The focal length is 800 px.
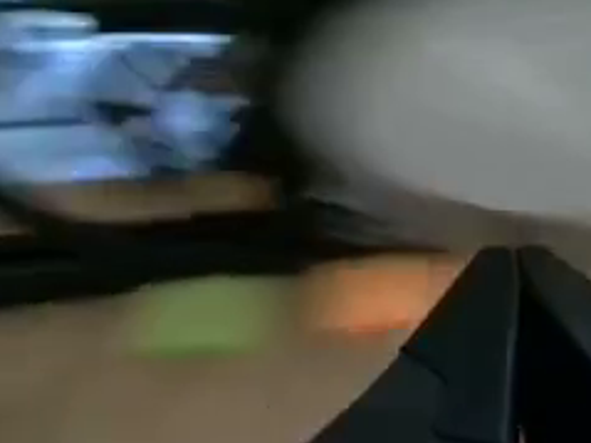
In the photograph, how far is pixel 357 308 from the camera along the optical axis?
0.575m

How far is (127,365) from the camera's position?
0.572m

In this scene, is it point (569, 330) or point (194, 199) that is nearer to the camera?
point (569, 330)

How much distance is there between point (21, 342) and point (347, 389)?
24.1 cm

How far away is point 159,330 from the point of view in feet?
1.947

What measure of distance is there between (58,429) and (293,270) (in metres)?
0.190

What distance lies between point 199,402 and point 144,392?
0.040 m

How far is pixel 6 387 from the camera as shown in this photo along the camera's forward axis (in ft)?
1.885

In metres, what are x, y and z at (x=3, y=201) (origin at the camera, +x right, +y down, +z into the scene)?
(-0.202, -0.016, 0.614)

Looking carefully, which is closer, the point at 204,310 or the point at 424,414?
the point at 424,414

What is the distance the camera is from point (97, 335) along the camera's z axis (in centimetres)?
60.4

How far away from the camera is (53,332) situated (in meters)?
0.616

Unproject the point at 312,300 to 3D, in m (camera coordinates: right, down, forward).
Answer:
(0.015, 0.056, 0.591)

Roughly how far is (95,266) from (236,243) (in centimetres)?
10.5

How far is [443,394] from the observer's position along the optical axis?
0.066m

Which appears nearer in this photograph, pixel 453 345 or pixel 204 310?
pixel 453 345

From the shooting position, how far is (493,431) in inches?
2.38

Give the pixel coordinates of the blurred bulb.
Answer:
(552, 90)
